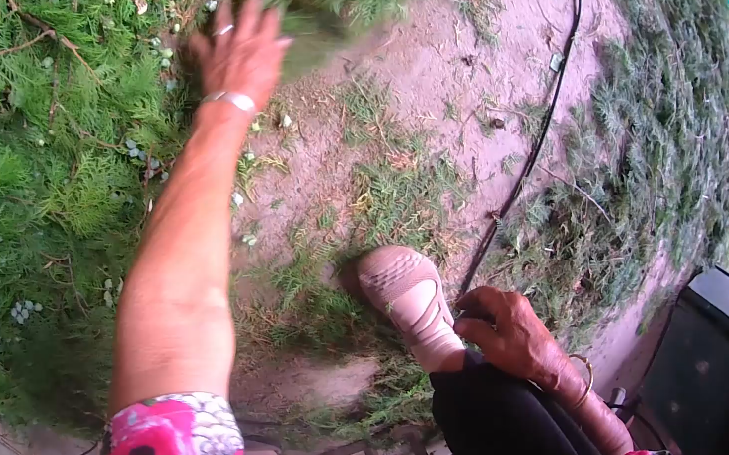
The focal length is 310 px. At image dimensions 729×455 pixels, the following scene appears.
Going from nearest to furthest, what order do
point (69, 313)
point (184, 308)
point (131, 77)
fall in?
point (184, 308) < point (131, 77) < point (69, 313)

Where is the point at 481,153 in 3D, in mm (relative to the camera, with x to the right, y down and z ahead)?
(167, -98, 399)

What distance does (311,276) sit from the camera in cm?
41.9

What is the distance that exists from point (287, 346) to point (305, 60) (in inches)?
16.33

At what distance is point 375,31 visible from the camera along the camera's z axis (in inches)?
12.54

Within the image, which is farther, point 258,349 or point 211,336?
point 258,349

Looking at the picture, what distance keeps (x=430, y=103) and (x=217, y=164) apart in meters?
0.27

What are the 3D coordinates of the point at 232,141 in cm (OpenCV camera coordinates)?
(-11.9, -7.7, 25.2)

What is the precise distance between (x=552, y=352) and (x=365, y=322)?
0.957 feet

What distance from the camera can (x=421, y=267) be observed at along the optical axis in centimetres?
40.7

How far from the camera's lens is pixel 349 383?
51.8 cm

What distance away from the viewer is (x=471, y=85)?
36.1cm

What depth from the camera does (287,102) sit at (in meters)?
0.34

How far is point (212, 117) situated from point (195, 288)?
163 millimetres

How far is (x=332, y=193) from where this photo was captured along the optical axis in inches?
15.26

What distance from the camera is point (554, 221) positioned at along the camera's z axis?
45.3 cm

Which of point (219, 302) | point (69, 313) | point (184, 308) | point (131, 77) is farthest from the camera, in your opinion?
point (69, 313)

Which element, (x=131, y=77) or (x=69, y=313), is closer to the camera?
(x=131, y=77)

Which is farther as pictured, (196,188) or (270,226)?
(270,226)

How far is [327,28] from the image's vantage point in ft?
1.01

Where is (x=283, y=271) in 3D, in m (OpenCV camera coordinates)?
(-0.110, 0.063, 0.411)

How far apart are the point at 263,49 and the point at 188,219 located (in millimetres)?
207

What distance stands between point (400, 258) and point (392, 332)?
0.488 feet
